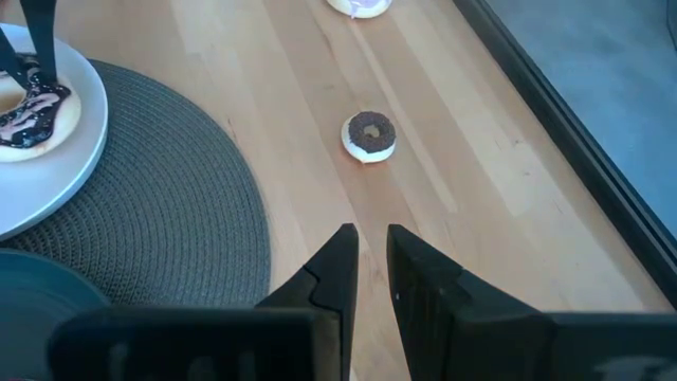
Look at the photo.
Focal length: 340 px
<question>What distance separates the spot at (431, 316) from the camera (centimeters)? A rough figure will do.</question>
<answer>7 cm</answer>
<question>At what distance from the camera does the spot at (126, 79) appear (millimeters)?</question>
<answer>303 mm</answer>
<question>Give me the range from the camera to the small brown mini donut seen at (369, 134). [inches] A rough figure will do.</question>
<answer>12 in</answer>
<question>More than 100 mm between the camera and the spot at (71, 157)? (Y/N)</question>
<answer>Y</answer>
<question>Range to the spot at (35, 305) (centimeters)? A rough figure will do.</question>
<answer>21 cm</answer>
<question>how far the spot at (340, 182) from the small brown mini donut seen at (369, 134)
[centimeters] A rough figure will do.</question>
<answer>5 cm</answer>
